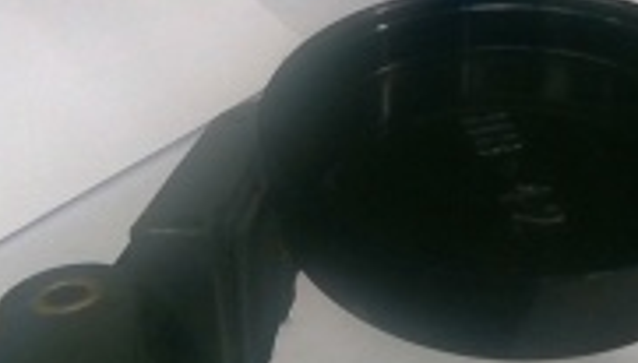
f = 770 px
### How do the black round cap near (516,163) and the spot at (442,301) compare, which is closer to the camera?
The spot at (442,301).

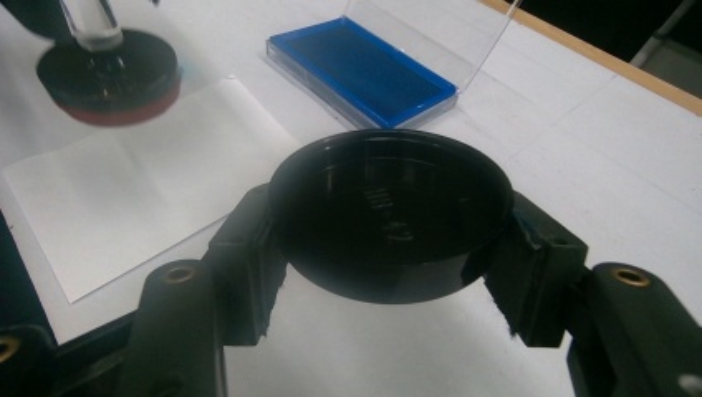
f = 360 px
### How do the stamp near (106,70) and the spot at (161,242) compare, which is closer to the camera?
The stamp near (106,70).

